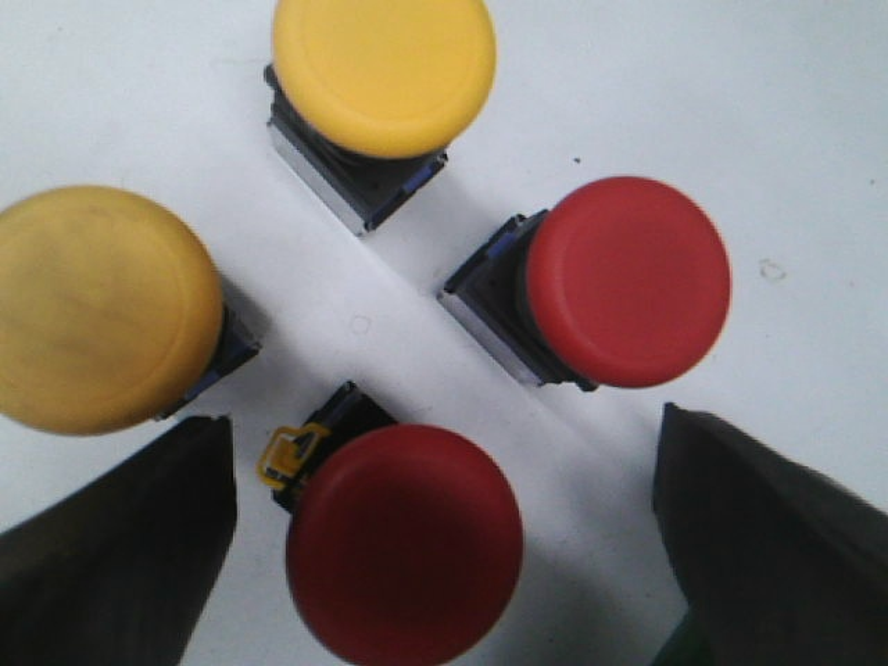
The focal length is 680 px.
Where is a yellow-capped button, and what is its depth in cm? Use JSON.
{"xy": [113, 290], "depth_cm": 10.3}
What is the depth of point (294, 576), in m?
0.106
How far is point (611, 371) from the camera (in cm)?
12.0
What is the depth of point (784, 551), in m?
0.083
